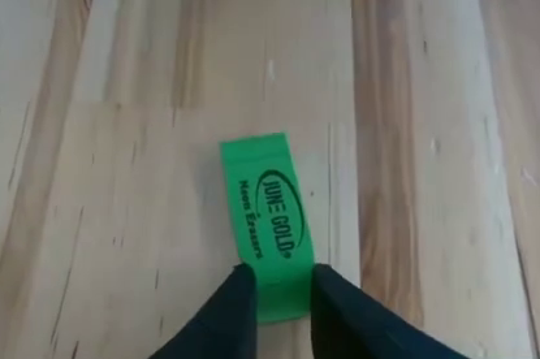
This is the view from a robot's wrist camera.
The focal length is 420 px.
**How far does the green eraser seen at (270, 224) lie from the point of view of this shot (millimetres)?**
approx. 103 millimetres

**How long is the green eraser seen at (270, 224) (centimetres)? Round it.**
approx. 5 centimetres

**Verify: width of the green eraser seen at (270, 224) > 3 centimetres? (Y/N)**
N

